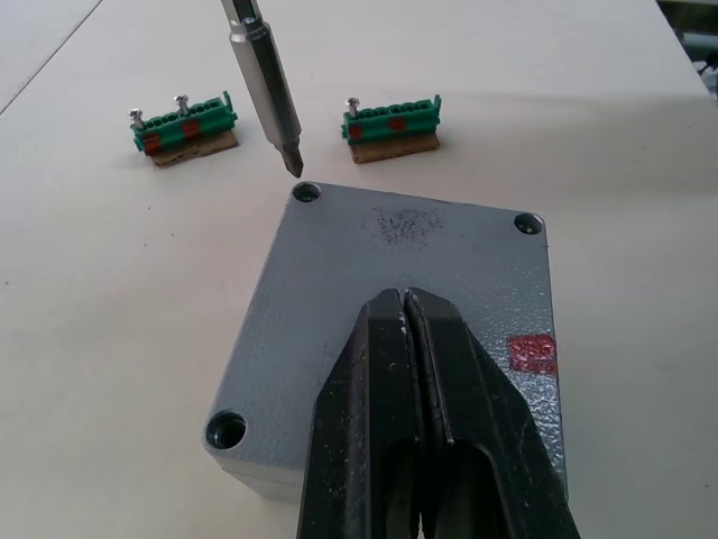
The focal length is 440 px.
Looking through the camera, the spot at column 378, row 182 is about 21 centimetres away.
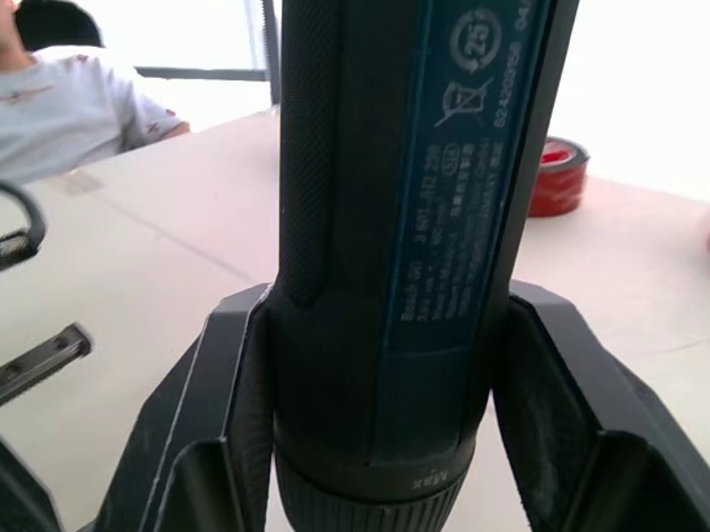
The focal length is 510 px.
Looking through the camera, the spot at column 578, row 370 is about 6 centimetres away.
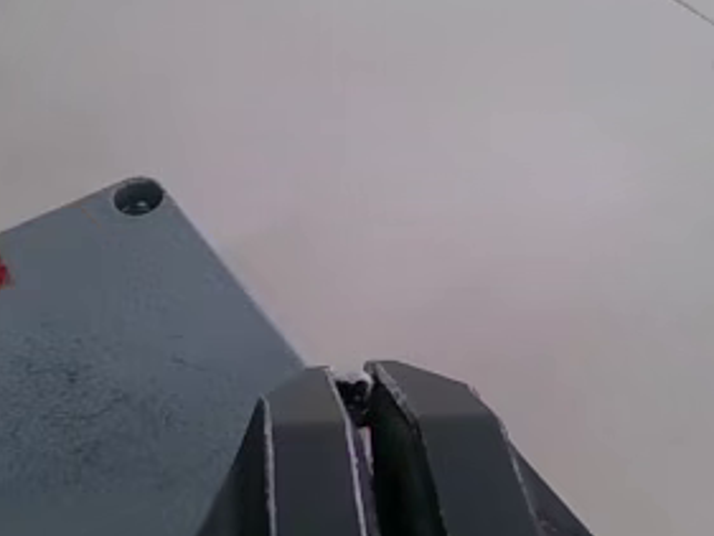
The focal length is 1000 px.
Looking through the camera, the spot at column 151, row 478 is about 13 centimetres away.
